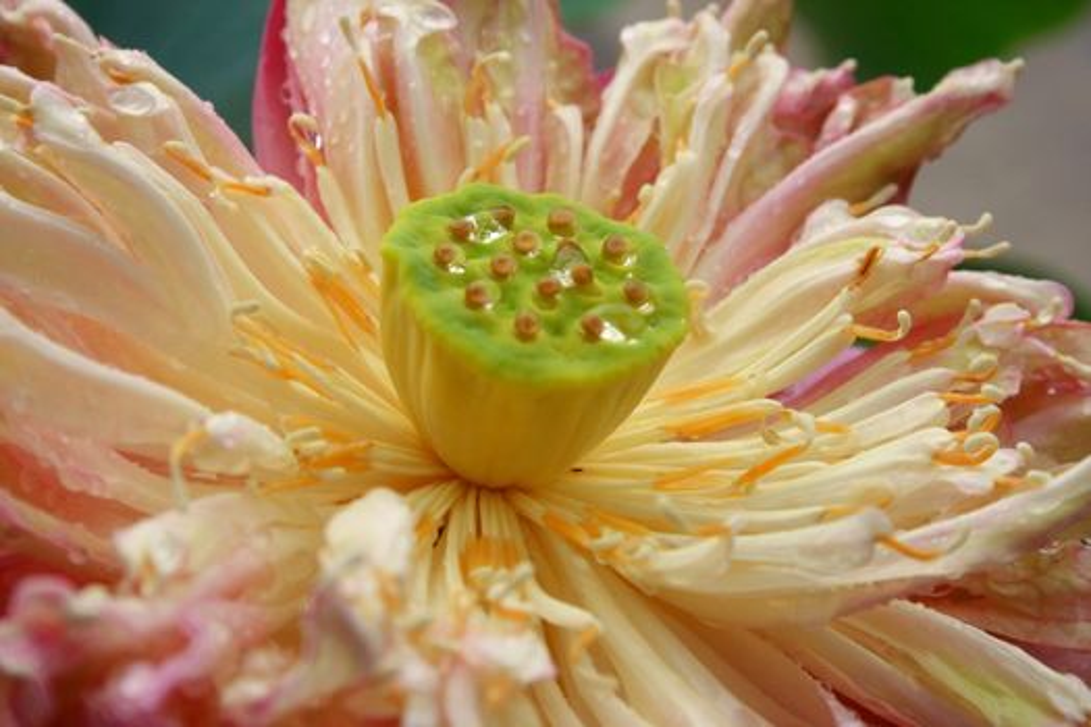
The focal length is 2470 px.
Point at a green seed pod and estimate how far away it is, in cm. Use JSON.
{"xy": [522, 329], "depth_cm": 22.5}
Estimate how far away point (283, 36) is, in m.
0.268
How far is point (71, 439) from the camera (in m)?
0.217
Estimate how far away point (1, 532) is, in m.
0.207
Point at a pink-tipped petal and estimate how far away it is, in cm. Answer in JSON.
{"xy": [857, 169], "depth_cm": 27.1}
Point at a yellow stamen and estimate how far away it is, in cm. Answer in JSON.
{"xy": [713, 424], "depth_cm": 24.4}
